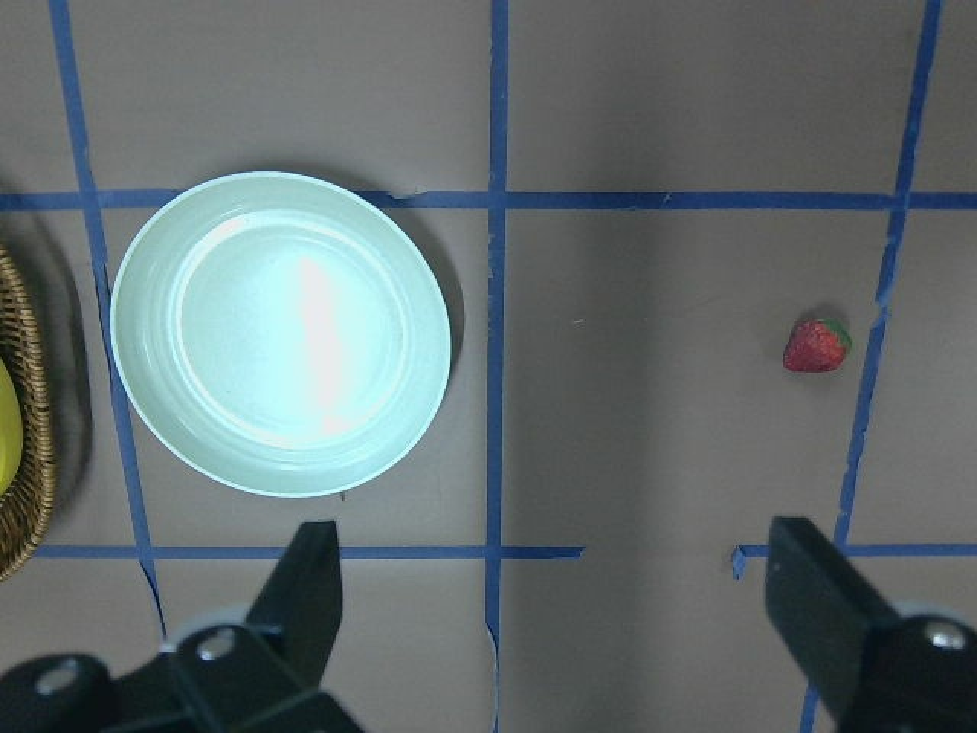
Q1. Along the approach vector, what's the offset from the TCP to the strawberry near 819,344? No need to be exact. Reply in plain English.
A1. Along the gripper's pointing direction, the strawberry near 819,344 lies ahead of the fingertips by 27 cm.

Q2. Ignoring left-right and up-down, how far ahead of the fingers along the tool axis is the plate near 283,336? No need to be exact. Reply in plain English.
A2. The remaining forward travel before the fingers are even with the plate near 283,336 is 28 cm.

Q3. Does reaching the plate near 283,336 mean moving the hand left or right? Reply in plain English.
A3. The side of the gripper that the plate near 283,336 is on is the left.

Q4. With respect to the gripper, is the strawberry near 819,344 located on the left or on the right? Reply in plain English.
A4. The strawberry near 819,344 lies to the gripper's right.

